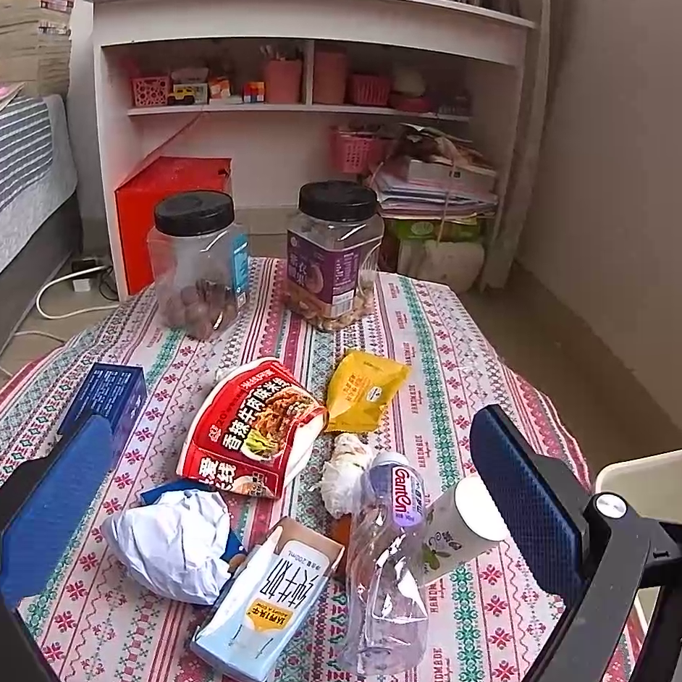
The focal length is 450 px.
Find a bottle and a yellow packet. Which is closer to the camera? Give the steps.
Bottle: pixel (386, 636), depth ~ 18.9 cm
Yellow packet: pixel (366, 381), depth ~ 47.0 cm
Depths: 18.9 < 47.0
Answer: bottle
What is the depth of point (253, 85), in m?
1.123
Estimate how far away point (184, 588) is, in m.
0.224
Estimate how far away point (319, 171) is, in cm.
139.1
